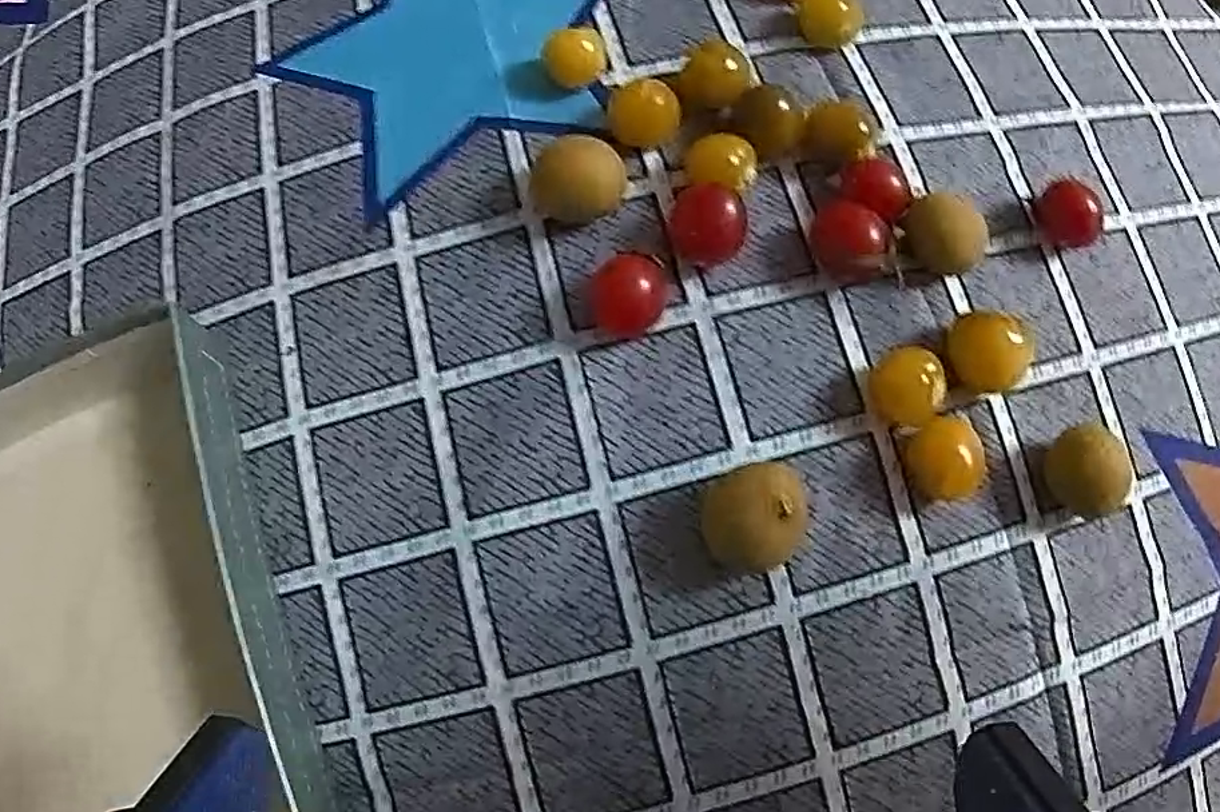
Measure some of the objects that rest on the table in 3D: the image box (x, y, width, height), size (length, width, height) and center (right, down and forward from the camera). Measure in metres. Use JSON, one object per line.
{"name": "brown round fruit", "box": [1044, 421, 89, 96], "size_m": [0.026, 0.023, 0.020], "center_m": [0.132, 0.018, 0.204]}
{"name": "brown round fruit", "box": [899, 191, 91, 85], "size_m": [0.024, 0.021, 0.020], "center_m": [0.095, -0.049, 0.222]}
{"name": "brown round fruit", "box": [529, 134, 99, 90], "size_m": [0.023, 0.022, 0.021], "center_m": [-0.008, -0.061, 0.227]}

